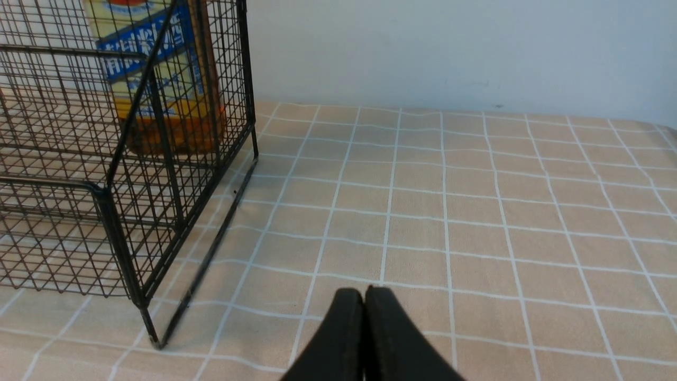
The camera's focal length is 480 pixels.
How much distance lies between the surface at 288,324 and the surface at 506,17, point to point in m? Reply in plain English. -> About 0.516 metres.
does the camera sit more than 0.3 metres from the surface at 147,333
Yes or no? -> yes
Please report the distance between the lens and the surface at 218,190. (Unit: m) Reply in plain English. -> The surface at 218,190 sits about 0.560 metres away.
what is distance of the surface at 288,324 to the camera
(Unit: m) Reply in plain English. -> Roughly 0.397 metres.
Compute the norm of the vector from the surface at 147,333 to the surface at 506,339. (Unit: m) Reply in plain English. -> It comes to 0.281 metres.
